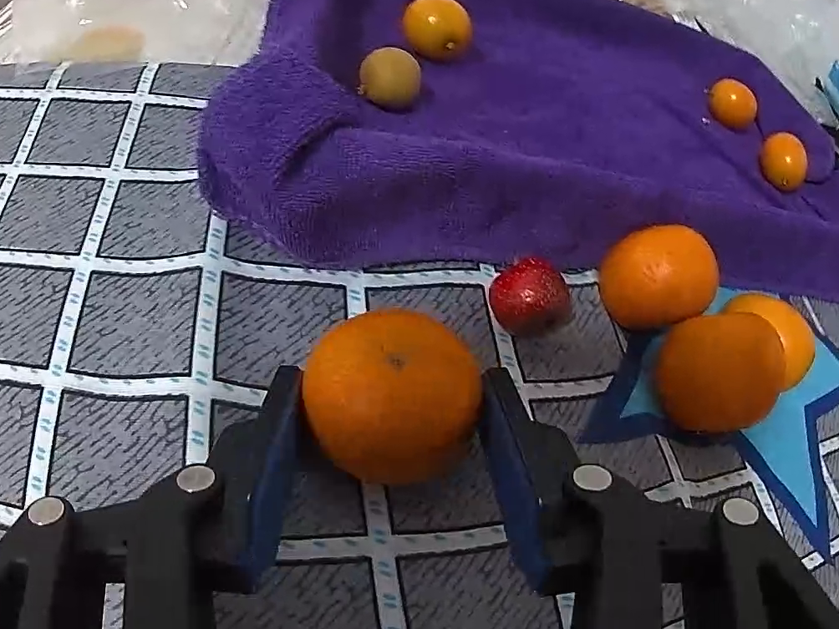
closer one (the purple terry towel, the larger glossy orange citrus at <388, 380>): The larger glossy orange citrus.
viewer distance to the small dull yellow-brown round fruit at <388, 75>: 192 mm.
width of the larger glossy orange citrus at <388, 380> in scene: 37 mm.
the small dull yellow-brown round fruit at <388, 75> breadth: 24 mm.
